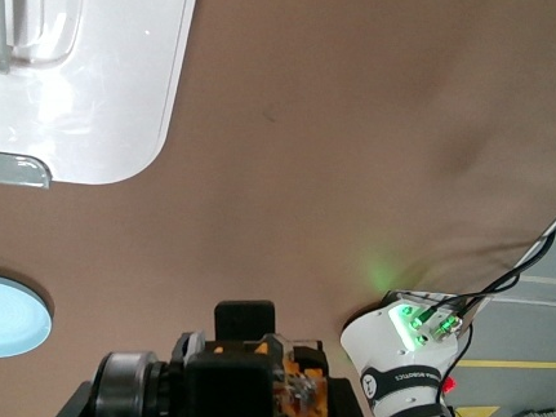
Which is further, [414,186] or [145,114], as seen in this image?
[414,186]

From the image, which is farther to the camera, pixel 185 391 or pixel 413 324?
pixel 413 324

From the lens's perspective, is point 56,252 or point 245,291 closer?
point 56,252

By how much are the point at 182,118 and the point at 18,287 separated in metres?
0.357

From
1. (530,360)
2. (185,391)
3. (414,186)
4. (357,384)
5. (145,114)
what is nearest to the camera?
(185,391)

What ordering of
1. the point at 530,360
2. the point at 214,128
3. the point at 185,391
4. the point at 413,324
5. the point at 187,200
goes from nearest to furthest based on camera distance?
1. the point at 185,391
2. the point at 214,128
3. the point at 187,200
4. the point at 413,324
5. the point at 530,360

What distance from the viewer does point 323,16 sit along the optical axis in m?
0.514

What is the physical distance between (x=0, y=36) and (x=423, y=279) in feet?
2.374

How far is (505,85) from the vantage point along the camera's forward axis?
2.020ft

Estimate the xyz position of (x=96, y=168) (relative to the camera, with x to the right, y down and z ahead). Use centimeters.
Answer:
(-14.9, -3.3, 40.1)

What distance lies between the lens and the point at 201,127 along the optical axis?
57.0 cm

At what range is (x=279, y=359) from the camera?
0.144 metres

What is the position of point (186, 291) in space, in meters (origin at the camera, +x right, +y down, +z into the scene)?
(-0.142, 0.127, 0.760)

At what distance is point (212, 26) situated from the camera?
49.5 centimetres

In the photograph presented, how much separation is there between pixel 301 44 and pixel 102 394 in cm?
46.1

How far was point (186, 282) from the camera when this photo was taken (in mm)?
746

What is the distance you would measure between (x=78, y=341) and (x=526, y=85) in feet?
2.460

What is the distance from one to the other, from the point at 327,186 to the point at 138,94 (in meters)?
0.350

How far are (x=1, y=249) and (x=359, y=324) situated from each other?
57.4 centimetres

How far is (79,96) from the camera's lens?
1.177 feet

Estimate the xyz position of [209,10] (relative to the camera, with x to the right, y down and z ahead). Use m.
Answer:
(-0.067, -0.192, 0.485)

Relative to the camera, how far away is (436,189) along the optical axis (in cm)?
71.2

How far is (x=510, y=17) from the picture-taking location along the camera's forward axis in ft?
1.824
